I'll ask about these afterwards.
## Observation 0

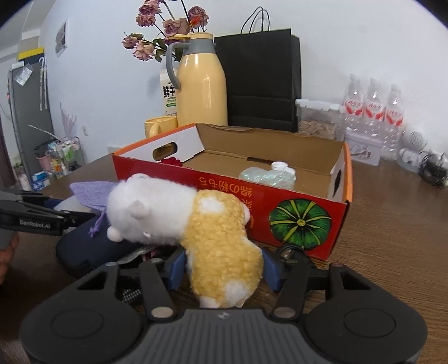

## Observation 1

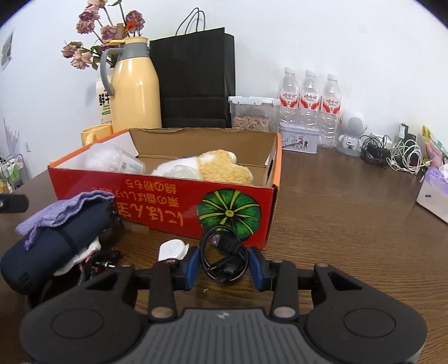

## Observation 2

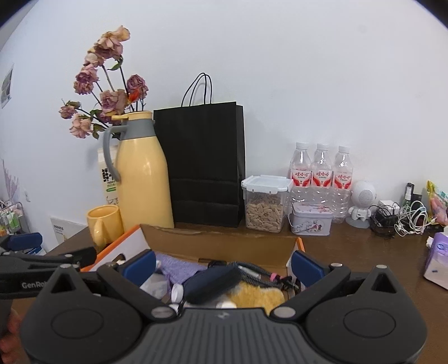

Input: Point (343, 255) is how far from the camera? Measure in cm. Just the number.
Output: 40.2
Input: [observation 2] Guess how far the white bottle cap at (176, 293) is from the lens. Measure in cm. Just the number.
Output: 28.3
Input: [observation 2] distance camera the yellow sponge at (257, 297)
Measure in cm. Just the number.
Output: 23.6
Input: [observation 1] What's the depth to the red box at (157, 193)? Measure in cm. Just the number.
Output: 19.4
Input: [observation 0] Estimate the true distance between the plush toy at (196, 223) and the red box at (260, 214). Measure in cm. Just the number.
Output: 8.7
